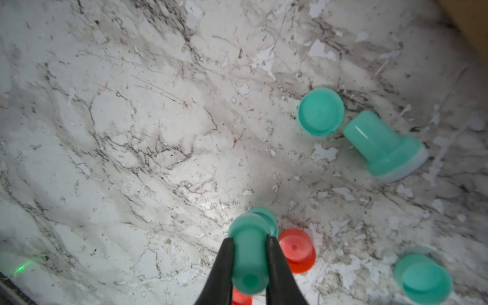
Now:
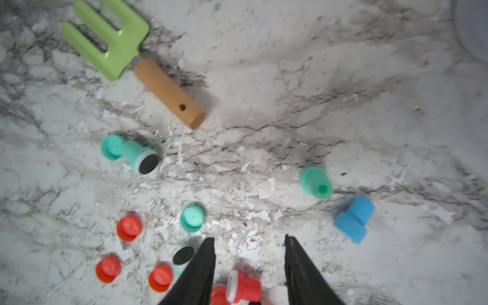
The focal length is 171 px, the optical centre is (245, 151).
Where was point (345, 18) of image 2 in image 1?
out of view
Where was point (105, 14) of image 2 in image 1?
out of view
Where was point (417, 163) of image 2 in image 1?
out of view
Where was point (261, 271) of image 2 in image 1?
out of view
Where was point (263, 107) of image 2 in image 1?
out of view
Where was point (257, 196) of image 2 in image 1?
out of view
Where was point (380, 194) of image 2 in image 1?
out of view
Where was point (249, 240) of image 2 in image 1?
out of view
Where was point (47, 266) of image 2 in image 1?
[142, 249]
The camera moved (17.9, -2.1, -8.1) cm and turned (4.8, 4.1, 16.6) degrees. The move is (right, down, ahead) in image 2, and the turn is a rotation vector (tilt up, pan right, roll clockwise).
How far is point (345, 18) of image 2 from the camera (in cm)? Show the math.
In image 1: out of view, so can't triangulate
Estimated depth ≈ 17.0 cm
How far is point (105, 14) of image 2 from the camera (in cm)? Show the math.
In image 1: out of view, so can't triangulate
Estimated depth ≈ 18.6 cm
